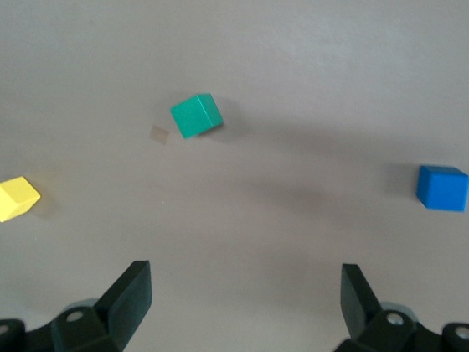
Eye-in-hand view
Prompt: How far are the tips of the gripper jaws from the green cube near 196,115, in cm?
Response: 32.2 centimeters

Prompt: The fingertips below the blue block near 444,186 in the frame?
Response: Yes

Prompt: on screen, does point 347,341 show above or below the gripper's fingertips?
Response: Below

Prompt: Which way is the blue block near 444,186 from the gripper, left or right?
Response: Right

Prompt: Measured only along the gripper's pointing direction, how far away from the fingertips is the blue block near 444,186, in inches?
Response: 10.0 inches

